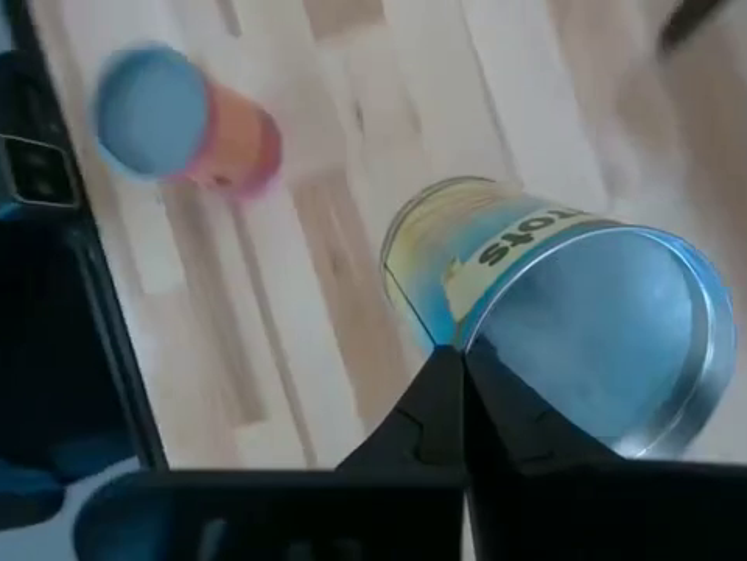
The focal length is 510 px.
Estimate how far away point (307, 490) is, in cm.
3.4
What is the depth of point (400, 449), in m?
0.062
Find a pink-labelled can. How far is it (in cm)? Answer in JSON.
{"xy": [184, 131], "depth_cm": 24.4}
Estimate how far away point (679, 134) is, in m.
0.276
